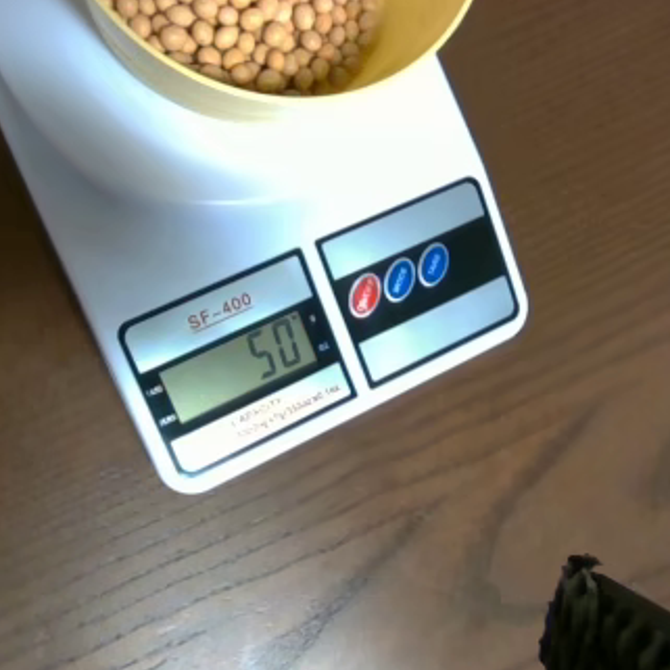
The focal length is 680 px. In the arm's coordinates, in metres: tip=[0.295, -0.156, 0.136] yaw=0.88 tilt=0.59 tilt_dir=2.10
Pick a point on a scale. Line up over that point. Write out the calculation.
Scale: pixel (286, 253)
Going straight down, the gripper lands at: (144, 504)
Offset right in the picture ≈ 0.043 m
Offset up in the picture ≈ 0.086 m
Picture right, in the arm's axes = (cos(yaw), sin(yaw)) = (cos(0.88), sin(0.88)) = (0.637, 0.771)
Picture up, in the arm's axes = (-sin(yaw), cos(yaw)) = (-0.771, 0.637)
Move = offset right * picture right + offset up * picture up = 0.043 * (0.637, 0.771) + 0.086 * (-0.771, 0.637) = (-0.039, 0.088) m
Goal = tip + move = (0.295, -0.156) + (-0.039, 0.088) = (0.256, -0.068) m
Distance to move = sqrt((-0.039)^2 + 0.088^2) = 0.096 m
Already lined up (within 0.02 m)? 0.096 >= 0.02, so no
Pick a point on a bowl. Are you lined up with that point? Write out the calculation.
Bowl: pixel (176, 84)
Going straight down, the gripper lands at: (144, 504)
Offset right in the picture ≈ -0.001 m
Offset up in the picture ≈ 0.113 m
Picture right, in the arm's axes = (cos(yaw), sin(yaw)) = (cos(0.88), sin(0.88)) = (0.637, 0.771)
Picture up, in the arm's axes = (-sin(yaw), cos(yaw)) = (-0.771, 0.637)
Move = offset right * picture right + offset up * picture up = -0.001 * (0.637, 0.771) + 0.113 * (-0.771, 0.637) = (-0.088, 0.071) m
Goal = tip + move = (0.295, -0.156) + (-0.088, 0.071) = (0.207, -0.085) m
Distance to move = sqrt((-0.088)^2 + 0.071^2) = 0.113 m
Lined up (within 0.02 m)? 0.113 >= 0.02, so no
